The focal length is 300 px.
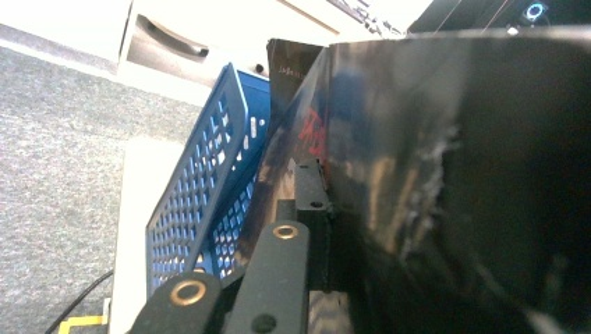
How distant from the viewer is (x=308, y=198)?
8.8 centimetres

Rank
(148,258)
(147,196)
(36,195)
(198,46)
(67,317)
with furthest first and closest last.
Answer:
(198,46) → (36,195) → (67,317) → (147,196) → (148,258)

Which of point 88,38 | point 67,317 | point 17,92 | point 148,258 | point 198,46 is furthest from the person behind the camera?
point 198,46

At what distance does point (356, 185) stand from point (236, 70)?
0.20 metres

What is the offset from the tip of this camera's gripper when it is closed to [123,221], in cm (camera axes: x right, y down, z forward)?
(-23.8, 6.5, 28.4)

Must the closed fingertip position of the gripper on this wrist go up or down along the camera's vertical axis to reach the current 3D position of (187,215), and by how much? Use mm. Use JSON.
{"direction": "down", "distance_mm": 38}

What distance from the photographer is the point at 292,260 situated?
2.49 inches

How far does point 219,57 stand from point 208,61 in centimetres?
14.0

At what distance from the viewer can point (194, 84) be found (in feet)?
5.83

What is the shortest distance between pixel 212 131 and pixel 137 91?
57.12 inches

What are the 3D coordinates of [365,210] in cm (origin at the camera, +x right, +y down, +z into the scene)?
(1.7, 1.1, 7.5)

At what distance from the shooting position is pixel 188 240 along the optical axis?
0.893 ft

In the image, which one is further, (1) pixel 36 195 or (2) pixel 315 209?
(1) pixel 36 195

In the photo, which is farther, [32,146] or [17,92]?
[17,92]

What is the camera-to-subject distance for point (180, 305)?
55mm

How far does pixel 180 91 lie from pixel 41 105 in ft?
2.12

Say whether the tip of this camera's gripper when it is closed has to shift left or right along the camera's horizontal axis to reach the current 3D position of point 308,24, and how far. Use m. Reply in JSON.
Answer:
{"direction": "right", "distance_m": 0.058}

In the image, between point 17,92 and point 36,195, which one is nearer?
point 36,195

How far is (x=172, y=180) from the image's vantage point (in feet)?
1.12

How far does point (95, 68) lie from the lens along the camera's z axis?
4.658ft

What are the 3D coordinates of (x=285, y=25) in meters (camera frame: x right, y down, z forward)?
(-0.058, -0.741, 1.576)

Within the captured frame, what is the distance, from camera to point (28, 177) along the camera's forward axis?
955 mm

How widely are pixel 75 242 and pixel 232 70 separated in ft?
3.13

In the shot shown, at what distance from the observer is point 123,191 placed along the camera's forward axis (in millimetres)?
425

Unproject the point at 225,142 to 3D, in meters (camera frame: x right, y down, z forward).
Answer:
(-0.055, -0.019, 0.236)

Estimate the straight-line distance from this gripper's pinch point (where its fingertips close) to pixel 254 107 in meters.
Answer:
0.21

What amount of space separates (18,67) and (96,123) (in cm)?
36.1
